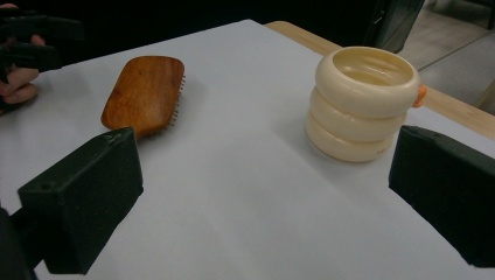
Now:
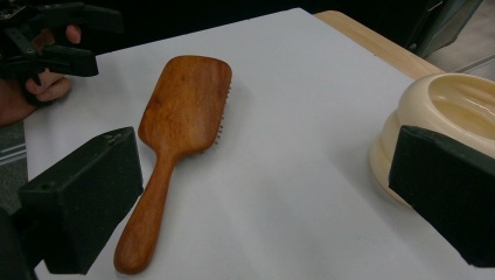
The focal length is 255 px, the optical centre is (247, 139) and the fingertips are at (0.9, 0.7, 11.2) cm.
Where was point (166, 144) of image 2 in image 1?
[125, 124]
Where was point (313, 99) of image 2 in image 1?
[259, 88]
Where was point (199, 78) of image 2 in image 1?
[154, 72]
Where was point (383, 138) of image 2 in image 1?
[311, 109]
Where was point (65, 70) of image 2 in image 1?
[31, 63]
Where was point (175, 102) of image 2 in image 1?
[133, 91]
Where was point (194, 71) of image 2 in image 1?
[150, 67]
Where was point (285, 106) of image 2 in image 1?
[234, 94]
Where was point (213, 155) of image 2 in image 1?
[170, 137]
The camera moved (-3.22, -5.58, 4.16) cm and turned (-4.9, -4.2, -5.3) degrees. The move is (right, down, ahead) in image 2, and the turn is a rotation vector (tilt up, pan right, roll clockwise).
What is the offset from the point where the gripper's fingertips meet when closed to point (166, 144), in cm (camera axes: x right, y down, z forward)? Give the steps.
In image 1: (125, 124)
Lens distortion: small
Corrected for the turn = (125, 124) rotated by (4.9, 4.2, 5.3) degrees = (149, 93)
Parallax in y = 93 - 144 = -51 px
Pixels from centre = 93 - 139 = -46 px
Depth = (focal length · move down - pixels from centre · move ahead) / parallax = (255 · (-5.58) - (-46) · 4.16) / (-51) = (-1422.9 - (-191.36)) / (-51) = -1231.54 / (-51) = 24.1 cm
Right of the camera = (x - centre x) · depth / focal length = (166 - 247) · 24.1 / 255 = -7.7 cm
Down from the camera = (y - centre y) · depth / focal length = (144 - 139) · 24.1 / 255 = 0.5 cm
From the fingertips = (right, down, depth) - fingertips = (-7.7, 0.5, 24.1) - (0.9, 0.7, 11.2) = (-8.6, -0.2, 12.9) cm
Between the fingers? no
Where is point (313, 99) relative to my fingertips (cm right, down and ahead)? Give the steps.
In image 1: (259, 88)
Lens distortion: small
Corrected for the turn = (259, 88) rotated by (4.9, 4.2, 5.3) degrees = (284, 67)
Parallax in y = 67 - 99 = -32 px
Pixels from centre = 67 - 139 = -72 px
Depth = (focal length · move down - pixels from centre · move ahead) / parallax = (255 · (-5.58) - (-72) · 4.16) / (-32) = (-1422.9 - (-299.52)) / (-32) = -1123.38 / (-32) = 35.1 cm
Right of the camera = (x - centre x) · depth / focal length = (313 - 247) · 35.1 / 255 = 9.1 cm
Down from the camera = (y - centre y) · depth / focal length = (99 - 139) · 35.1 / 255 = -5.5 cm
From the fingertips = (right, down, depth) - fingertips = (9.1, -5.5, 35.1) - (0.9, 0.7, 11.2) = (8.2, -6.2, 23.9) cm
Between the fingers? no
